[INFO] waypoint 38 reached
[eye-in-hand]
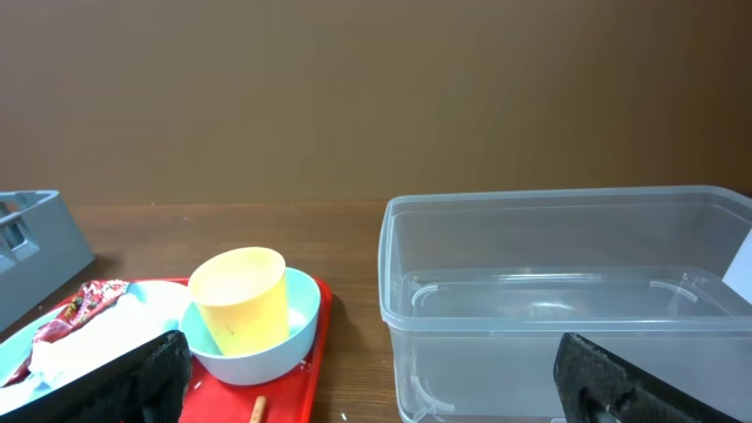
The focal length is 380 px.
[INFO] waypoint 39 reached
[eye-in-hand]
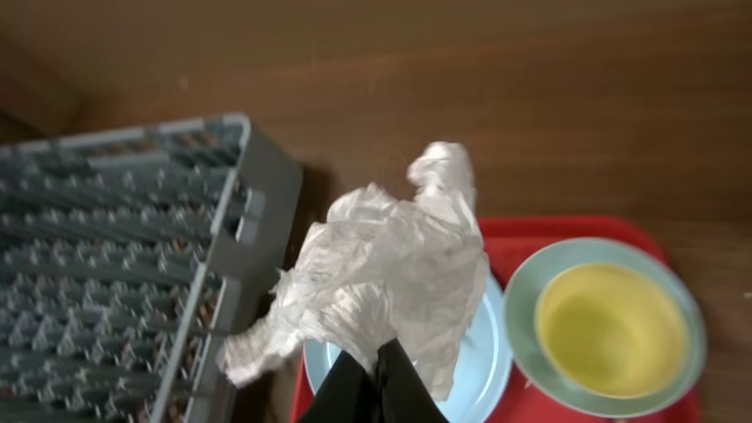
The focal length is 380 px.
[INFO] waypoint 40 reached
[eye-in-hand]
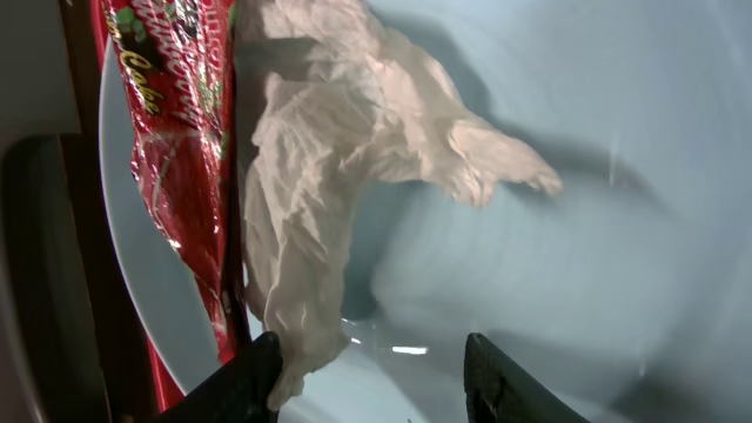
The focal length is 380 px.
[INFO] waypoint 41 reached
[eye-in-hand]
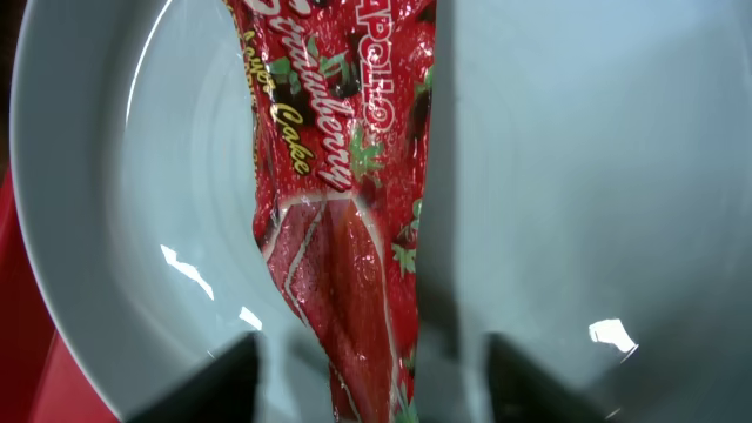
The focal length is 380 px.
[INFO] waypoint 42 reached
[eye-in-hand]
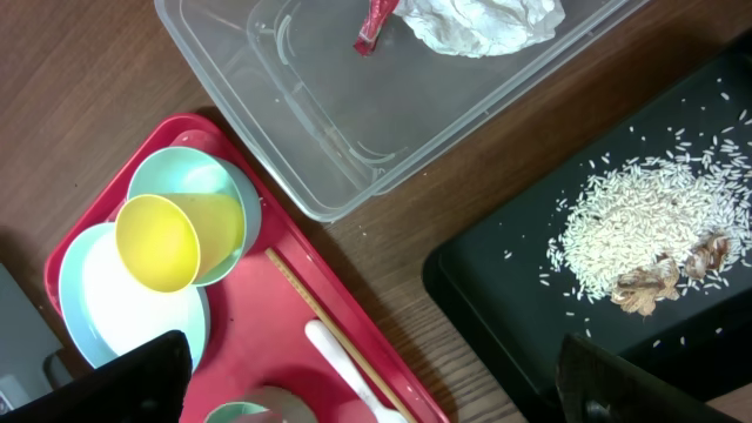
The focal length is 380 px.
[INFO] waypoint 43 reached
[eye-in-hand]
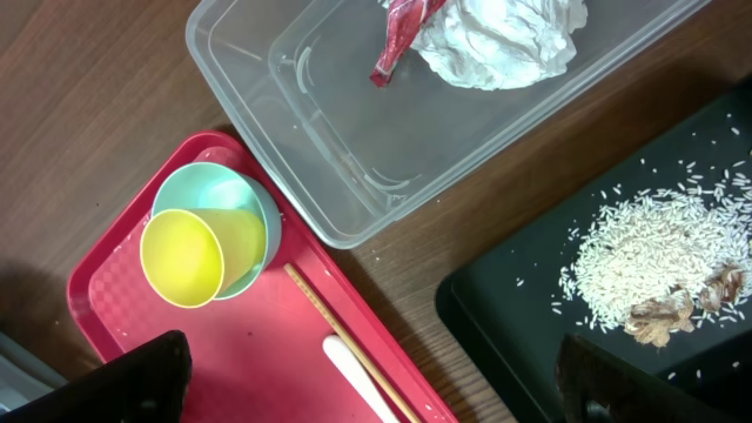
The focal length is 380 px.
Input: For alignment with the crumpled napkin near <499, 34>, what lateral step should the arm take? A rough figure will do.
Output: right 9 centimetres
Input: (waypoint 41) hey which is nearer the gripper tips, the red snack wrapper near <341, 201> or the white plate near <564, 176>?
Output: the red snack wrapper
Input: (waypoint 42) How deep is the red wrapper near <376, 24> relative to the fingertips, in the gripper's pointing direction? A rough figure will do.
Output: 25 centimetres
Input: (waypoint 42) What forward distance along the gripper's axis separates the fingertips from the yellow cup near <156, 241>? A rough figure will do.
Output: 19 centimetres
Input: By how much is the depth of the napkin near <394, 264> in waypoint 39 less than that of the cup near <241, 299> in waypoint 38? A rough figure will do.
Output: 18 centimetres
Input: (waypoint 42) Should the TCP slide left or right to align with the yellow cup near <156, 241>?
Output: left
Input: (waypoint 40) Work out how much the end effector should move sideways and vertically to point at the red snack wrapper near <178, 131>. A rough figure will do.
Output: left 5 centimetres and up 5 centimetres
